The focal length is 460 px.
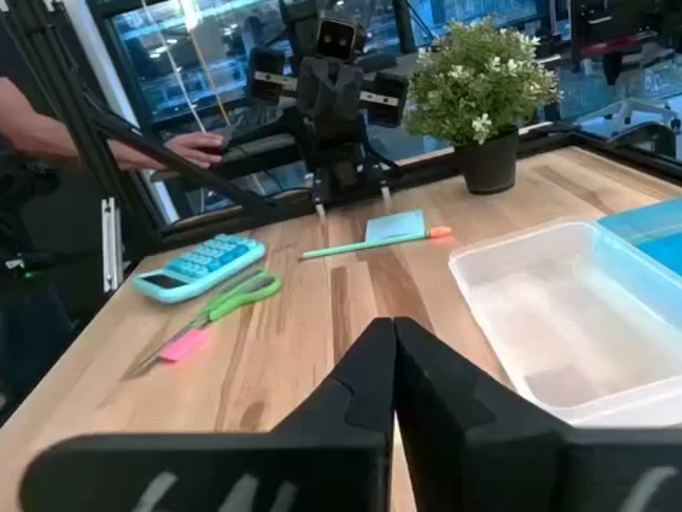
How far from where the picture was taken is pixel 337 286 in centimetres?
50.2

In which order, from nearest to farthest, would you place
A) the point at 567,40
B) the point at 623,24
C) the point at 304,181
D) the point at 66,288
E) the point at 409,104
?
the point at 409,104
the point at 66,288
the point at 304,181
the point at 623,24
the point at 567,40

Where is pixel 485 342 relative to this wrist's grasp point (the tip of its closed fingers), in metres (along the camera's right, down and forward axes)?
(0.100, 0.049, 0.250)

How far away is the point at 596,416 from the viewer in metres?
0.252

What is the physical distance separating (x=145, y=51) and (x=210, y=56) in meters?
0.495

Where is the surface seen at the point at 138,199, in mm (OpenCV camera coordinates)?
(-324, -90, 743)

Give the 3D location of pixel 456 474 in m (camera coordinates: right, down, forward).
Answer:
(0.015, 0.029, 0.060)

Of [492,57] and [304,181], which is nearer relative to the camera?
[492,57]

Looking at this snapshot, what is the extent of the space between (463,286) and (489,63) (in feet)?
0.933

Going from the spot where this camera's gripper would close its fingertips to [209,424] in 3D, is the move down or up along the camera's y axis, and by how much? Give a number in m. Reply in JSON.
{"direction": "down", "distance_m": 0.110}

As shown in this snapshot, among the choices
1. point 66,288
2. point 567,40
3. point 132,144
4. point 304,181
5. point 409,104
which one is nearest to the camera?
point 409,104

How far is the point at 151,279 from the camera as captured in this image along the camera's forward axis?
605mm

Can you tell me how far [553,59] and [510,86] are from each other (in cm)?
214.0

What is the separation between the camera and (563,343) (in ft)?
1.097

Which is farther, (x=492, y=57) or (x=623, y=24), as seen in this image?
(x=623, y=24)

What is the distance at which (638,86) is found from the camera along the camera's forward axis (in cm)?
346.1

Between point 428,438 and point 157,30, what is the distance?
159.50 inches

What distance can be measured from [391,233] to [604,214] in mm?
245

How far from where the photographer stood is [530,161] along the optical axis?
71.4cm

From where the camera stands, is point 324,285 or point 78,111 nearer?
point 324,285

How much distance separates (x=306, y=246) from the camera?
24.74 inches

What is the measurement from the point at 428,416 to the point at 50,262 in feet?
2.989

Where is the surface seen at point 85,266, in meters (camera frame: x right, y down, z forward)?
(-0.438, 0.018, 0.796)

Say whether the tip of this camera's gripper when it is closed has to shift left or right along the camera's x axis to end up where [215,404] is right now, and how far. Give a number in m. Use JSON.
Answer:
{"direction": "left", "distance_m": 0.114}

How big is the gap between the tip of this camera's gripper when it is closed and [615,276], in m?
0.358

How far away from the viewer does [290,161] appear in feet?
3.713

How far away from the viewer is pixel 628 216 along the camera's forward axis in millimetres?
444
